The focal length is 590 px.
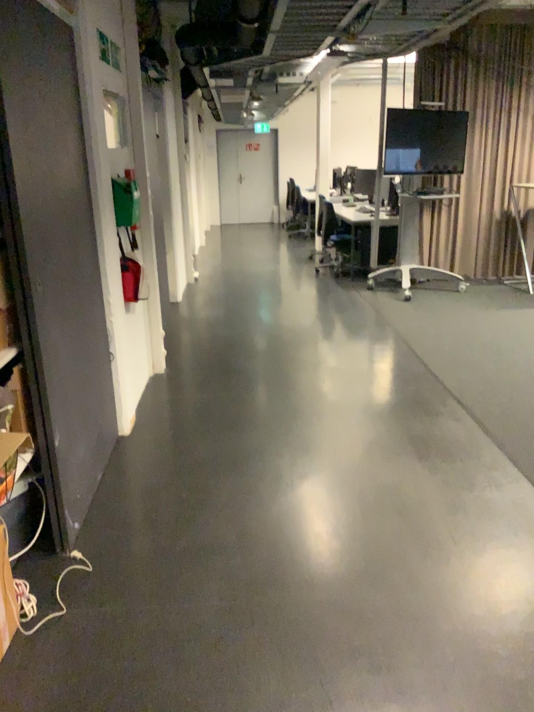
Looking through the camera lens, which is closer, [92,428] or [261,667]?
[261,667]

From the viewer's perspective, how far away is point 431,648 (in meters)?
1.87

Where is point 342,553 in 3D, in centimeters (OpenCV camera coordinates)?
(30, 80, 232)

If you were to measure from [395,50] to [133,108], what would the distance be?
1.94 meters

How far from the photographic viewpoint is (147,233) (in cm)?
396

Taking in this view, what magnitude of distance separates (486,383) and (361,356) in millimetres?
994

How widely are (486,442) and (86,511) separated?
2.07 metres

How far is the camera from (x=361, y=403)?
3758 mm

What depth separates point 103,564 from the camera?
229cm

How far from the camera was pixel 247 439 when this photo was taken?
129 inches

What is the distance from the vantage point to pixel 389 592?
2115 mm

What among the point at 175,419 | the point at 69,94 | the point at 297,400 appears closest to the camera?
the point at 69,94

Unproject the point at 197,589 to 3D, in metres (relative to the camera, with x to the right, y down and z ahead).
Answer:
(-0.25, 0.87, 2.14)

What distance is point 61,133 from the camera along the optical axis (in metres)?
2.36

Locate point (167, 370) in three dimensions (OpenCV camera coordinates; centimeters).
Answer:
(-74, 16, 443)

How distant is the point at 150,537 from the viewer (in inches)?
96.5

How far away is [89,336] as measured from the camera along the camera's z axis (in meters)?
2.65

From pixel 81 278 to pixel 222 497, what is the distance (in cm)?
117

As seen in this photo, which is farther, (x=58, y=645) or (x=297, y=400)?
(x=297, y=400)

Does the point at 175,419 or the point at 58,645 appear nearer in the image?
the point at 58,645

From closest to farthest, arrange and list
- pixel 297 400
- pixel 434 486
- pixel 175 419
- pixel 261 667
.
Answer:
pixel 261 667, pixel 434 486, pixel 175 419, pixel 297 400

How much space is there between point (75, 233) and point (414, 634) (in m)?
1.98

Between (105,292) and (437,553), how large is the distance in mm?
1931
